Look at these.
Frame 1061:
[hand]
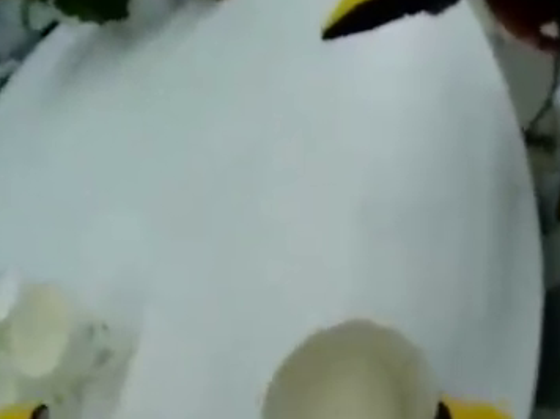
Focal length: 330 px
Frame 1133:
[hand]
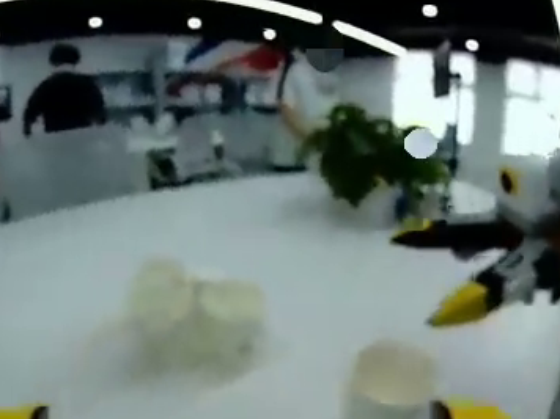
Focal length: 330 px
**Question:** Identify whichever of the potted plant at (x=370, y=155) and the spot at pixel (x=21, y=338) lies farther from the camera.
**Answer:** The potted plant at (x=370, y=155), by depth.

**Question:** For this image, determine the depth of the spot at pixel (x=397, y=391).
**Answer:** The camera is 20.9 cm from the spot at pixel (x=397, y=391).

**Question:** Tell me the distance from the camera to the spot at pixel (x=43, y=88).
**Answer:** I'd say 175.3 cm.

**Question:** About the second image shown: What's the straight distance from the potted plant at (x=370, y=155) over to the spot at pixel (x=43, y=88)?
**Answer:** Somewhere around 215.8 cm.

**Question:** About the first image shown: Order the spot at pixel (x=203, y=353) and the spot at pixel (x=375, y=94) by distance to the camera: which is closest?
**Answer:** It looks like the spot at pixel (x=203, y=353) is nearer.

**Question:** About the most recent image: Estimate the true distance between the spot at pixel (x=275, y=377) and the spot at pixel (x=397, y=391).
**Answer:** Roughly 16.2 cm.

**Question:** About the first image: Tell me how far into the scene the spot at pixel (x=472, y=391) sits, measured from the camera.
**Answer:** 17.5 cm.

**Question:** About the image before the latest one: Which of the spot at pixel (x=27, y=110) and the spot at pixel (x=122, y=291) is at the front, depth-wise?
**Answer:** The spot at pixel (x=122, y=291).

